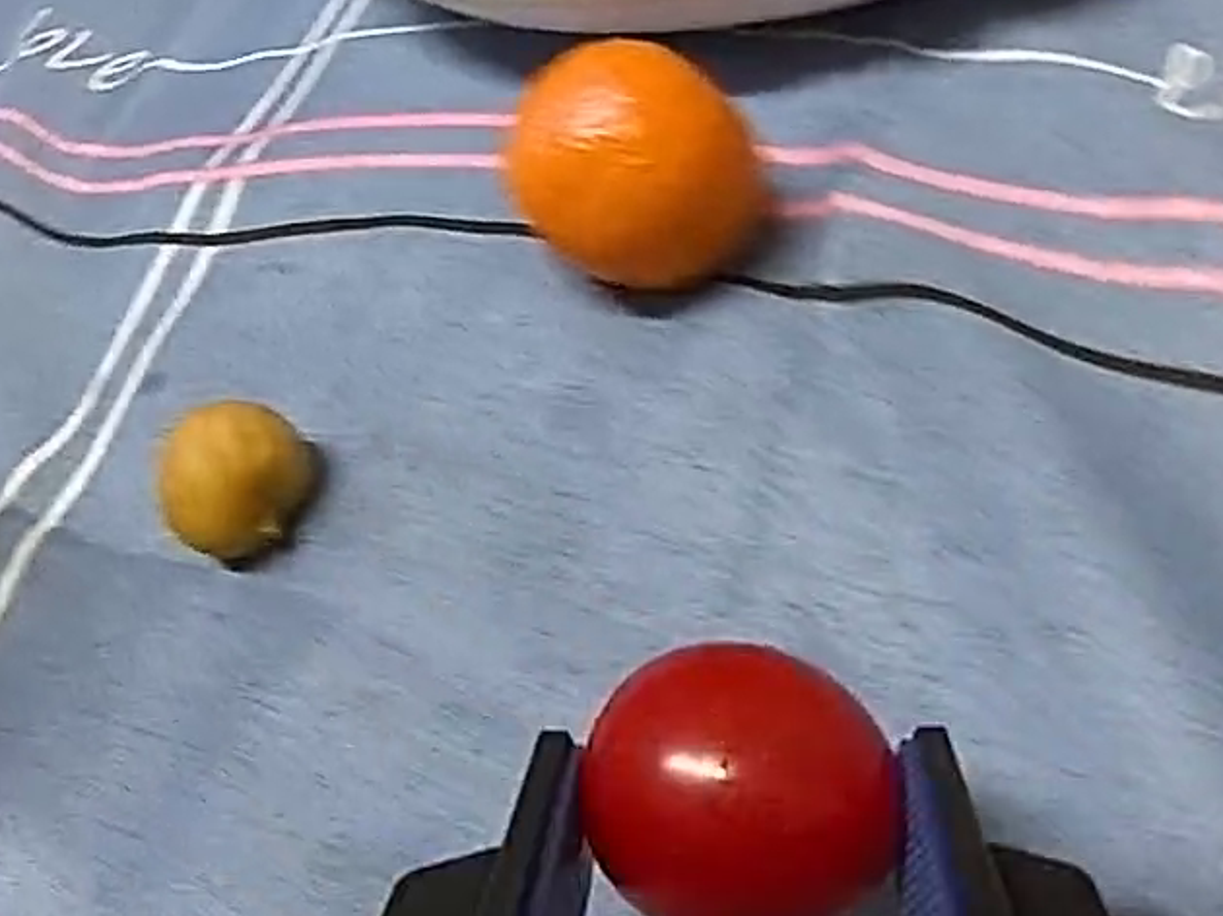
If the photo were rotated a quarter turn clockwise, would the yellow-green fruit located at (241, 470) end up nearer the top or bottom?
Top

Is it accurate to tell a viewer of this photo that the orange located at (629, 156) sits on the right side of the yellow-green fruit located at (241, 470)?
Yes

If this photo were flipped upside down, would the orange located at (629, 156) appear above the red tomato located at (738, 786)?
No

If the photo is rotated 90 degrees clockwise, which ends up farther left: the yellow-green fruit located at (241, 470) or the red tomato located at (738, 786)?
The red tomato

